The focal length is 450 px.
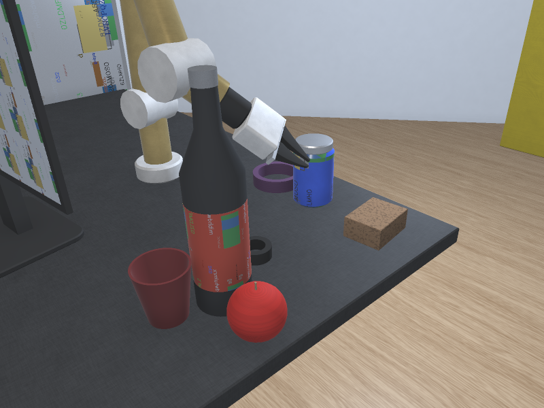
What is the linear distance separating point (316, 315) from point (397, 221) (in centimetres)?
22.9

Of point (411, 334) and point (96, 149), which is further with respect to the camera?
point (411, 334)

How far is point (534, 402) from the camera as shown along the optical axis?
1.15m

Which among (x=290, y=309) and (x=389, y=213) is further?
(x=389, y=213)

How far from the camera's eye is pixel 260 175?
3.007 ft

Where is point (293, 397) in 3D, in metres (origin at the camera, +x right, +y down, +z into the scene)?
(0.056, 0.506, 1.180)

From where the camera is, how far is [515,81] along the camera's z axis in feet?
8.06

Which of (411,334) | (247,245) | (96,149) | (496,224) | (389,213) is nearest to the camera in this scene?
(247,245)

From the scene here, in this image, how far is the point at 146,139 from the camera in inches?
34.94

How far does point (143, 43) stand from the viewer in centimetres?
79.7

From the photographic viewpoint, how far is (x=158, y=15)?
63.6 cm

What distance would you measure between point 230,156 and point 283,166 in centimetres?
44.6

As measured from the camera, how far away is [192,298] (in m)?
0.60

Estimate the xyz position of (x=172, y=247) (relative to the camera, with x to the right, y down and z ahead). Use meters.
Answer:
(-0.158, 0.068, 0.713)

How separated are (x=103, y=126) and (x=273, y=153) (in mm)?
740

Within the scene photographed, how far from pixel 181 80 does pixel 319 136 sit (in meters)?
0.29

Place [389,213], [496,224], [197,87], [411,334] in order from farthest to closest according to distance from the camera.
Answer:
[496,224] → [411,334] → [389,213] → [197,87]

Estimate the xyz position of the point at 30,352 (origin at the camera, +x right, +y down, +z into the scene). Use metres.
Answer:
(-0.282, 0.174, 0.528)

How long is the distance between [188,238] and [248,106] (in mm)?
231

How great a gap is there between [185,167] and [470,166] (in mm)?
2233

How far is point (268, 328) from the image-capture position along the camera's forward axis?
0.50 metres

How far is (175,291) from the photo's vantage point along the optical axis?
526 mm
